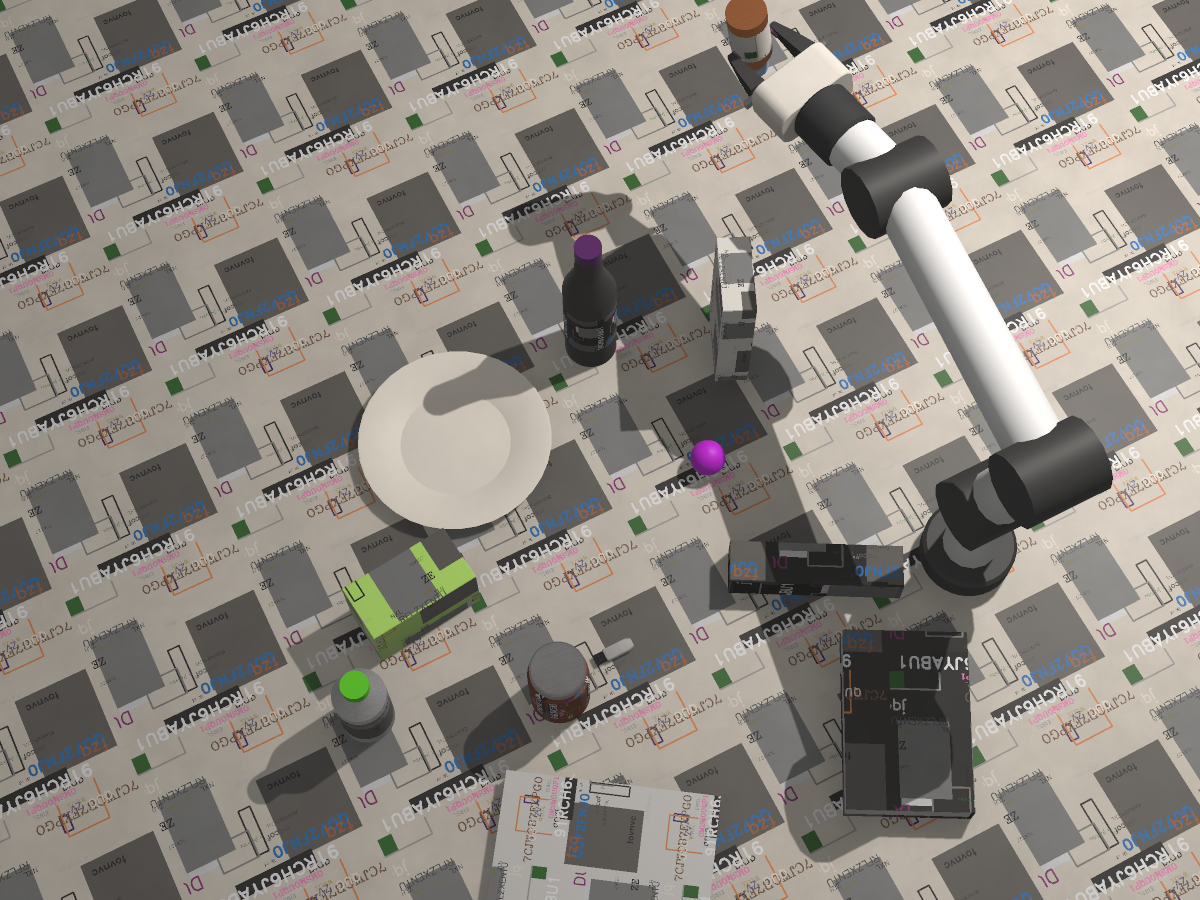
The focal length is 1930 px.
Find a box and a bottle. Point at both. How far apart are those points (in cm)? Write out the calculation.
Box: at (412, 593), depth ≈ 204.8 cm
Bottle: at (589, 306), depth ≈ 210.3 cm
Offset in the image plane ≈ 36.1 cm
Depth offset = 210.3 − 204.8 = 5.5 cm
Distance = √(offset in the image plane² + depth offset²) = √(36.1² + 5.5²) = 36.5 cm
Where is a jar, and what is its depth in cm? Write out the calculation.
Location: (558, 682)
Opposite edges: (528, 682), (589, 682)
Size in pixels = 589 − 528 = 61 px
Real size ≈ 6.3 cm
Distance from the camera = focal length × real size / size in pixels = 1930 × 6.3 / 61 = 199.3 cm
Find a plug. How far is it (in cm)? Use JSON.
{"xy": [613, 651], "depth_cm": 209.4}
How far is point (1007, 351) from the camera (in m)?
1.847
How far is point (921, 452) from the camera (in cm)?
219.1
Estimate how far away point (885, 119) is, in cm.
236.5
